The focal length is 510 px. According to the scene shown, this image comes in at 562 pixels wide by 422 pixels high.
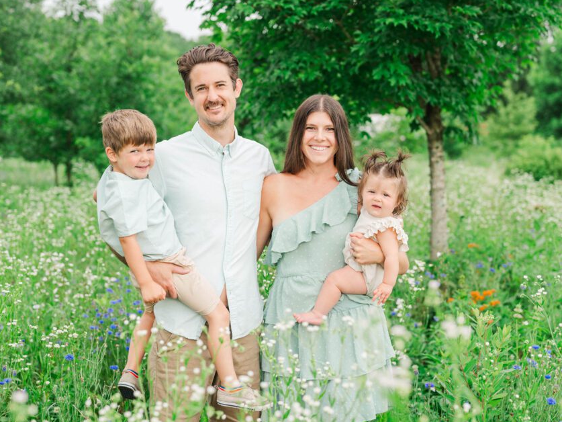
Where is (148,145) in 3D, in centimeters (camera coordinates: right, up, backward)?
(-66, 33, -253)

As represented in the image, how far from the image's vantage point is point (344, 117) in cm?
276

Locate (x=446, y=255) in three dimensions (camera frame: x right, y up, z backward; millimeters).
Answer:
(1584, -428, -4895)

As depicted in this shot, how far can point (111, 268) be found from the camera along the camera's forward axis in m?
5.07

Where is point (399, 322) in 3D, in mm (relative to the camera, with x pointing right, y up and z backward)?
(902, -849, -3892)

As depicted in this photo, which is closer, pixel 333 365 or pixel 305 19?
pixel 333 365

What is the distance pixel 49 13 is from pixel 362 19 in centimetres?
1462

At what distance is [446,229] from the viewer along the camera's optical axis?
548 cm

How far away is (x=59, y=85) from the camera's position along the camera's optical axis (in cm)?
1127

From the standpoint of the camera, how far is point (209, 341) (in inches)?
96.6

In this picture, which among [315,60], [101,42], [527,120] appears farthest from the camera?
[527,120]

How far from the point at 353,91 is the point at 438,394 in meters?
2.88

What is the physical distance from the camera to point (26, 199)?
8.61m

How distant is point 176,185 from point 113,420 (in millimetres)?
1272

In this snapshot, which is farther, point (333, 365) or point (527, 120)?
point (527, 120)

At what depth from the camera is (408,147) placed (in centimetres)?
1394

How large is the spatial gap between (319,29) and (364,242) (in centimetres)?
285

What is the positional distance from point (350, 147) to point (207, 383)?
1469 mm

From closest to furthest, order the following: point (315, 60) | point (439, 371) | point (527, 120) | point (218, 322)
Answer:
point (218, 322) < point (439, 371) < point (315, 60) < point (527, 120)

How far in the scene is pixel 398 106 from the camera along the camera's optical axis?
543 centimetres

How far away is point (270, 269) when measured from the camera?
3.94m

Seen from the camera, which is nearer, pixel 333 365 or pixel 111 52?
pixel 333 365

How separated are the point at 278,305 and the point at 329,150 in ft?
2.84
